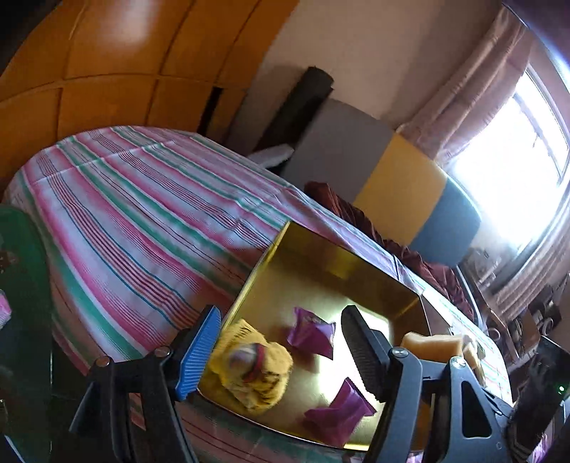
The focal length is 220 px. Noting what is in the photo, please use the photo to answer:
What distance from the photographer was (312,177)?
101.4cm

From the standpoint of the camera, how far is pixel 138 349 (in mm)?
149

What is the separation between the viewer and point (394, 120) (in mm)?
977

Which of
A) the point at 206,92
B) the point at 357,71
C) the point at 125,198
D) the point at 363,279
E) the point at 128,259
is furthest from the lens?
the point at 357,71

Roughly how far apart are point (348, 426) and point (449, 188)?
1.202m

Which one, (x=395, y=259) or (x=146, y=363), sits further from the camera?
(x=395, y=259)

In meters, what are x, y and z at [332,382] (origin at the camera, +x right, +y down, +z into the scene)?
(0.059, 0.150, 0.208)

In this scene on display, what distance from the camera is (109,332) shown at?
0.142 metres

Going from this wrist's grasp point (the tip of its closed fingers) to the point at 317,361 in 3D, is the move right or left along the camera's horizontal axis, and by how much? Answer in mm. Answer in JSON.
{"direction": "right", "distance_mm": 43}

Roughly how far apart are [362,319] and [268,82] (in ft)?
4.718

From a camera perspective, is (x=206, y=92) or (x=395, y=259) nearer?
(x=395, y=259)

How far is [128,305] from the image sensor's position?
0.569 ft

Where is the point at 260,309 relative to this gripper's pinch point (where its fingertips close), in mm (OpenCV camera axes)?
(-22, 36, 117)

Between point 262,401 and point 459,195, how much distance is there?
1285 mm

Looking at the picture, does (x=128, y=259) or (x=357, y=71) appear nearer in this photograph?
(x=128, y=259)

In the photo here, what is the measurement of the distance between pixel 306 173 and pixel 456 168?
1.040 m

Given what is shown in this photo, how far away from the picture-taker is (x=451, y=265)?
974 millimetres

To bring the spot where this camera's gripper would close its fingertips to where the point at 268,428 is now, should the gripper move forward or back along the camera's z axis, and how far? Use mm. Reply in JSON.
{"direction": "back", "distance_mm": 24}

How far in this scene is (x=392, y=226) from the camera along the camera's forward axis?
3.248ft

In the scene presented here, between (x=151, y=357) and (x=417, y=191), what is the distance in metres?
1.163

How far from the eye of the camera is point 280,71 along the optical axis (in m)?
1.005

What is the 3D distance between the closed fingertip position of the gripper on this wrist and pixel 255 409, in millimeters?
114

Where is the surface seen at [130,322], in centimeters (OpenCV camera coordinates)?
(-14.0, 6.9, 16.3)

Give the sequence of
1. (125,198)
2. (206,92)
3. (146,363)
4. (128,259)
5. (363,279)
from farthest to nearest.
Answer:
(206,92) → (363,279) → (125,198) → (128,259) → (146,363)

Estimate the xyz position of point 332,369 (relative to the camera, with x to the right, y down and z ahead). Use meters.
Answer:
(0.062, 0.140, 0.222)

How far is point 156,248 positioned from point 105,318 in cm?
11.6

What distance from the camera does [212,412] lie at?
141 mm
